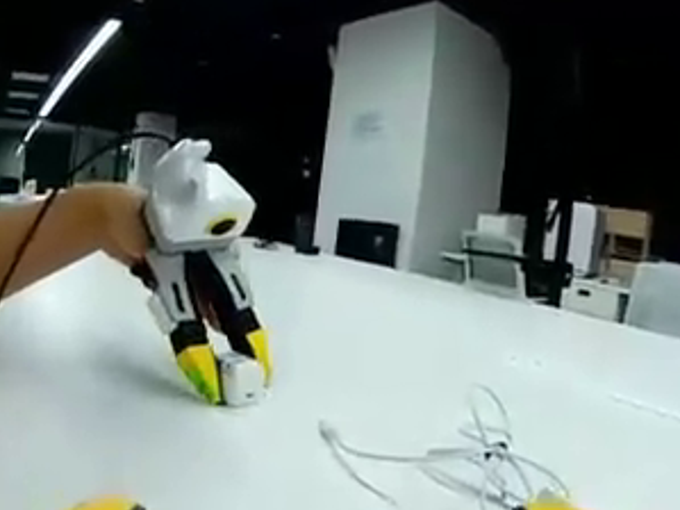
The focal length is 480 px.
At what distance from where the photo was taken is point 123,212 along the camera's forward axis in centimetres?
38.3

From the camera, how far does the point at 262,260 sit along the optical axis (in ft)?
4.335

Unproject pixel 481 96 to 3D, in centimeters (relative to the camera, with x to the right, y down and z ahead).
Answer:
(107.1, -120.2, 340.5)

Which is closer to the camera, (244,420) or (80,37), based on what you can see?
(244,420)

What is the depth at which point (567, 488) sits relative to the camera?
0.889 ft

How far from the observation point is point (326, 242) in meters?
3.640

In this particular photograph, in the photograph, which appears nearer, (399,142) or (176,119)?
(399,142)

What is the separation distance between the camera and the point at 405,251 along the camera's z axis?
3.177 m

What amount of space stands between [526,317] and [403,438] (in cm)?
69.0

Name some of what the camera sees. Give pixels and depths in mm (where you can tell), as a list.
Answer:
- cable (467, 474)
- adapter (244, 383): 363 mm
- white pillar (405, 142): 3170 mm

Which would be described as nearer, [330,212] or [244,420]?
[244,420]

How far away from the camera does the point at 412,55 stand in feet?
10.241

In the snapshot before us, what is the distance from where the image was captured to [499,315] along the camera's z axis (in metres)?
0.941

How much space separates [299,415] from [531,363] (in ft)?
1.208

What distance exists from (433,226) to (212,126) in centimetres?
291.2

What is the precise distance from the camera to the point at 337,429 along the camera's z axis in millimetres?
344

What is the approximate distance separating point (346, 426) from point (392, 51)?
10.906 feet

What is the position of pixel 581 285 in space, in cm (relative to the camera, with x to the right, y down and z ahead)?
(129.4, 15.4, 235.1)
